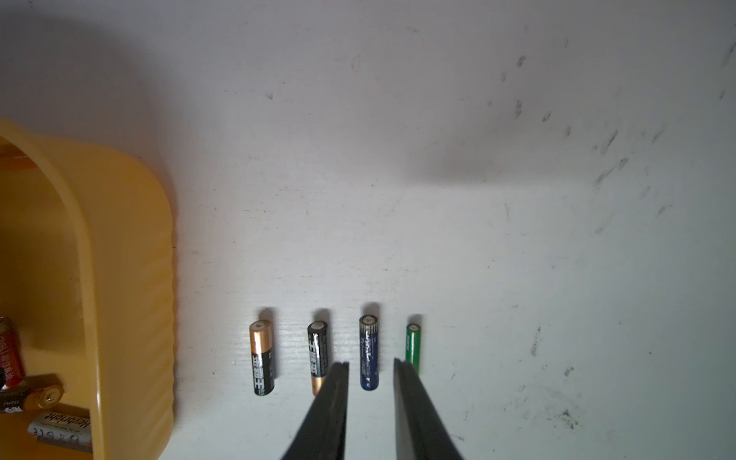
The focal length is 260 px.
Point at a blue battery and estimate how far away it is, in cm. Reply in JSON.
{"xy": [369, 321], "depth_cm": 17.3}
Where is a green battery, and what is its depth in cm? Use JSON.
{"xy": [412, 329], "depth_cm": 17.5}
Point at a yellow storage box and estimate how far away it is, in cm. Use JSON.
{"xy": [85, 211], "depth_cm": 11.0}
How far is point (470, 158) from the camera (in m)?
0.161
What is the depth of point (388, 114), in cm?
15.8
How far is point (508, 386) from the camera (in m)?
0.189
